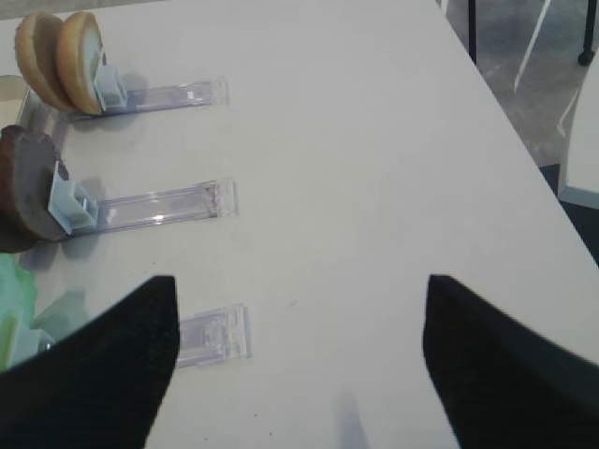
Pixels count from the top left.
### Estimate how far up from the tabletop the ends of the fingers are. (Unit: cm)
19.9 cm

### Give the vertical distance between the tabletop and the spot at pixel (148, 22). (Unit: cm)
0.0 cm

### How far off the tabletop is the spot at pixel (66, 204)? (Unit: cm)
3.5 cm

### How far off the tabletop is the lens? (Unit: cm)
31.1 cm

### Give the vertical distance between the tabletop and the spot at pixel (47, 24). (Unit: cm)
9.6 cm

